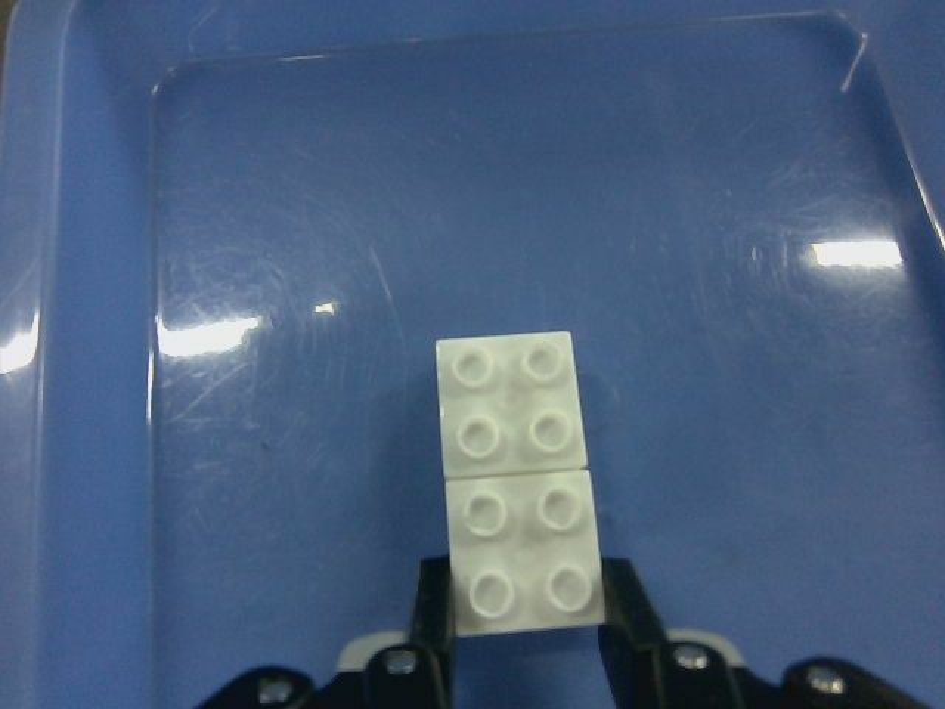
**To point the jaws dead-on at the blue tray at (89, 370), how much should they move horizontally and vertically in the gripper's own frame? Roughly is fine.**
Left by 0.10 metres / up by 0.05 metres.

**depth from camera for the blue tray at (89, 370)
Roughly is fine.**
Approximately 0.16 metres.

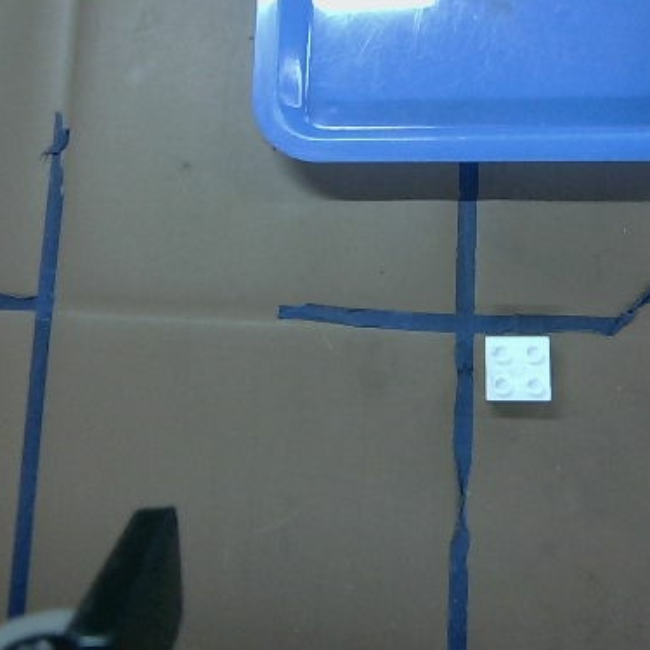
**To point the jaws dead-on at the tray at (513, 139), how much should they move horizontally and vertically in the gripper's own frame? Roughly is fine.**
Right by 0.06 metres / up by 0.08 metres.

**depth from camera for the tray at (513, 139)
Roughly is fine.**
Approximately 0.40 metres.

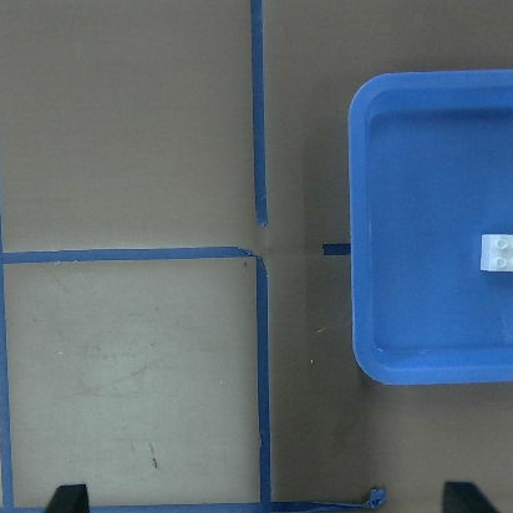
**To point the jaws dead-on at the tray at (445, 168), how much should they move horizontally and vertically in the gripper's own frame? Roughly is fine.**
Right by 0.18 metres / up by 0.12 metres.

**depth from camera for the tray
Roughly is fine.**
Approximately 0.52 metres.

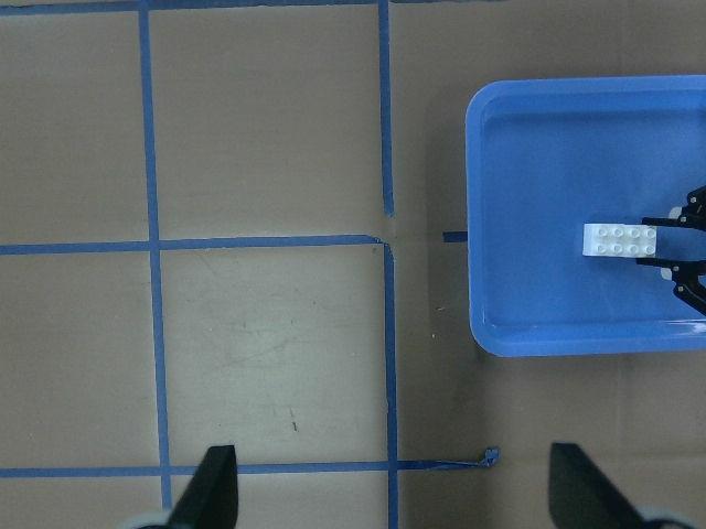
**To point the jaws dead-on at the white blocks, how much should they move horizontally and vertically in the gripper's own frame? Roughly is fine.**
Right by 0.25 metres / up by 0.04 metres.

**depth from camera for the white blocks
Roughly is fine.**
Approximately 0.51 metres.

